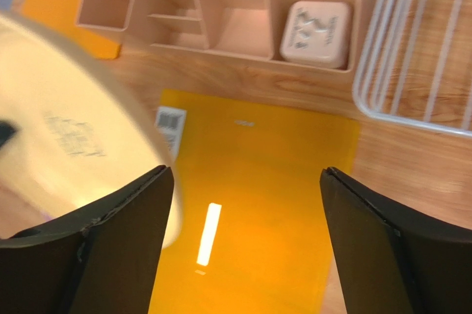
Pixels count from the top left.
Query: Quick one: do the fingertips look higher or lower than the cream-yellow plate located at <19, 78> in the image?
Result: lower
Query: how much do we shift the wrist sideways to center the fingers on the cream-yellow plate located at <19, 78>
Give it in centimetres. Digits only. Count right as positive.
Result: -14.7
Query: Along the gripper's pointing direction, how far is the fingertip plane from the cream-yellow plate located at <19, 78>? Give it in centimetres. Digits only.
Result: 7.7
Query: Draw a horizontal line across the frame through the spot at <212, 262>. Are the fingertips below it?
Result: no
